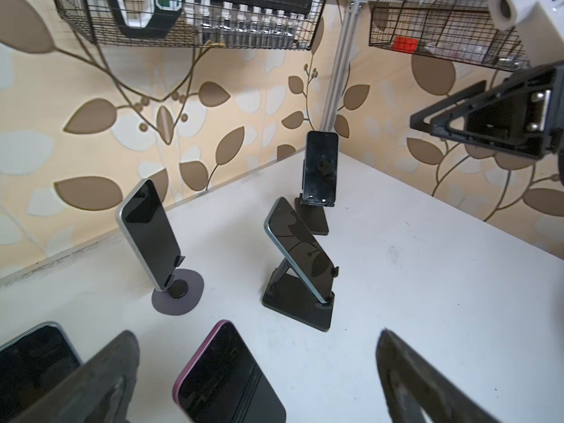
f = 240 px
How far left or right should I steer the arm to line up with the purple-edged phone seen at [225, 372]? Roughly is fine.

Left by 29 millimeters

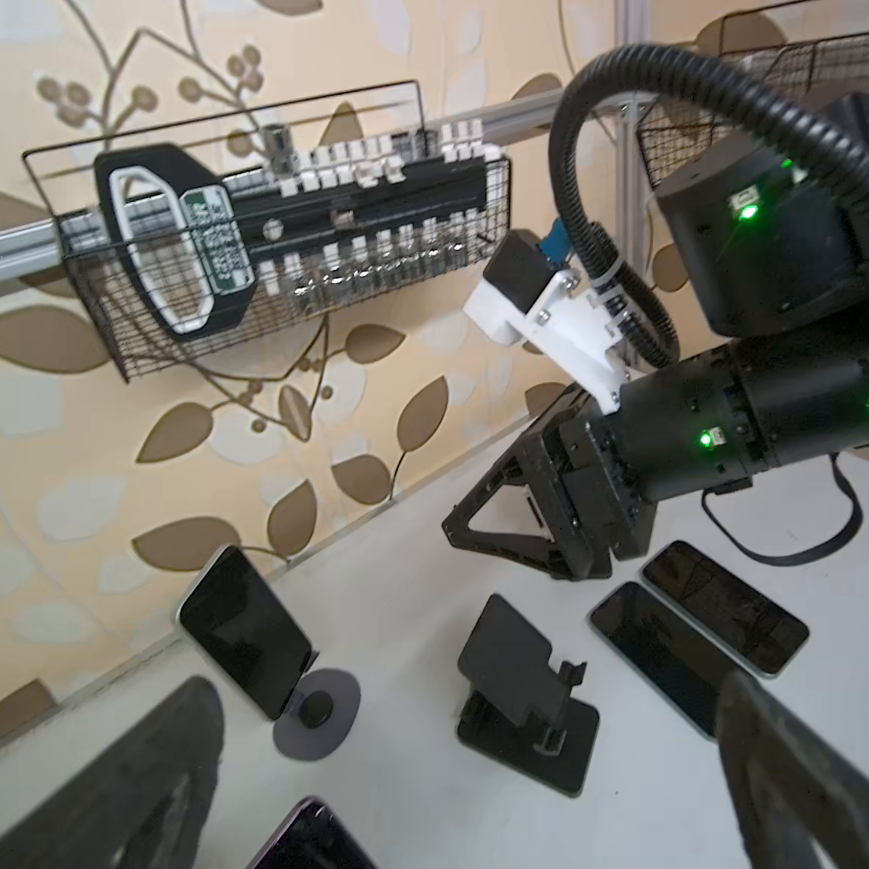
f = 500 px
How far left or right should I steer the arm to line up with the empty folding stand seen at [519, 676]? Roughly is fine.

Right by 41 millimeters

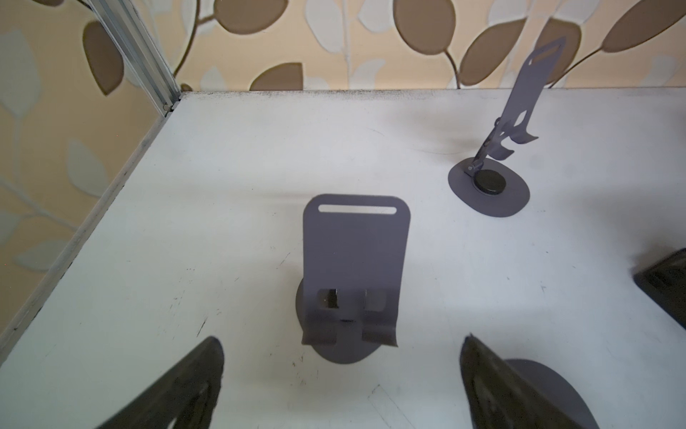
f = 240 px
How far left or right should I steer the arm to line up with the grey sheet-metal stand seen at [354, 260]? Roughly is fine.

Right by 8 millimeters

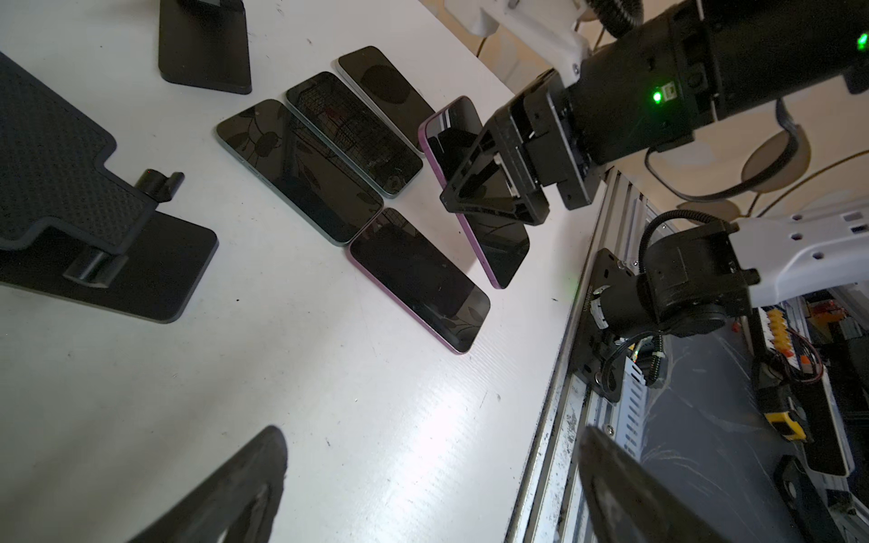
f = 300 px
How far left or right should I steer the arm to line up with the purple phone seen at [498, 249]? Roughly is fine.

Right by 60 millimeters

